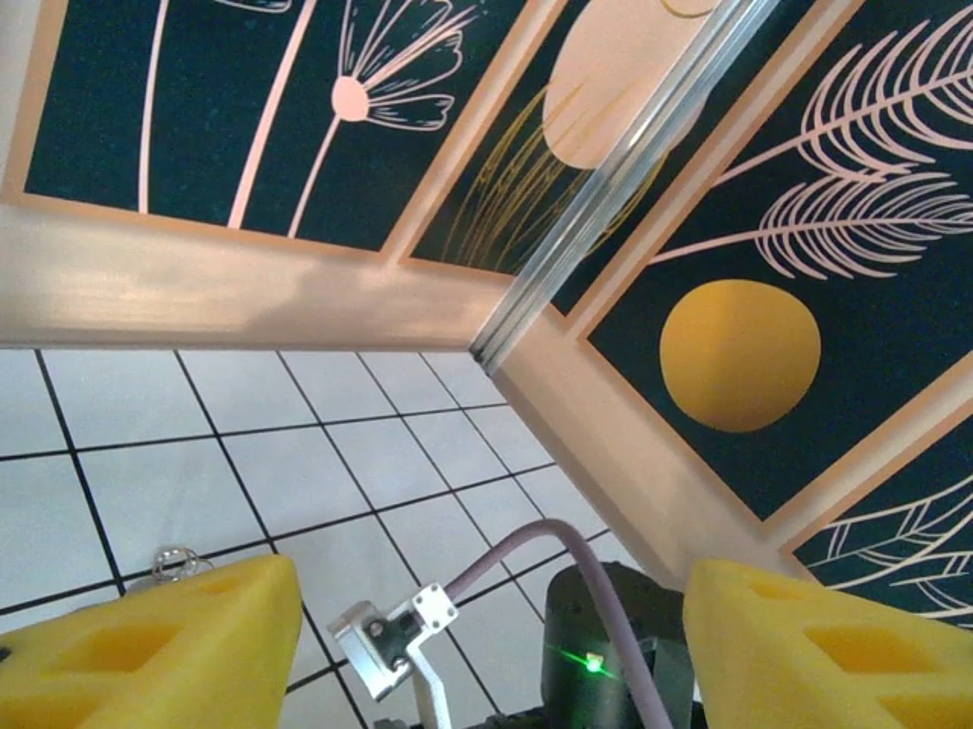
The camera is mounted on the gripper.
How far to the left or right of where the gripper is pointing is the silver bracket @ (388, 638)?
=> 0.046 meters to the left
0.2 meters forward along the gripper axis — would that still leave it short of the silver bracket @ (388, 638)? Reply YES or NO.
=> NO
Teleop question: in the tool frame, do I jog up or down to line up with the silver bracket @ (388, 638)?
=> down
